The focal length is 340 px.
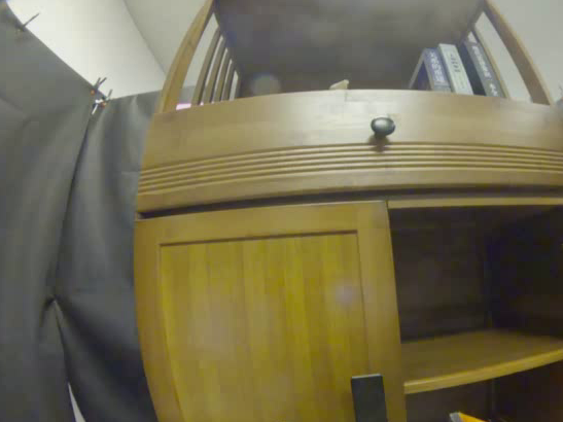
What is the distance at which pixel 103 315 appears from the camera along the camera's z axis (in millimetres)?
781

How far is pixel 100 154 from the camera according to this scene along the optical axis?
948 millimetres

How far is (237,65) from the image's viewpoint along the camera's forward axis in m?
0.75

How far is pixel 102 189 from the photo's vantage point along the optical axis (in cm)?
90.6

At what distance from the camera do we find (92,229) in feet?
2.82

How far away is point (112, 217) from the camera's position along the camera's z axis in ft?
2.88

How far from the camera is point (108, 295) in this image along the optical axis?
801mm

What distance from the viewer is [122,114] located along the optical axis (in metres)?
1.00

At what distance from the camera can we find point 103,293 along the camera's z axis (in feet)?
2.63
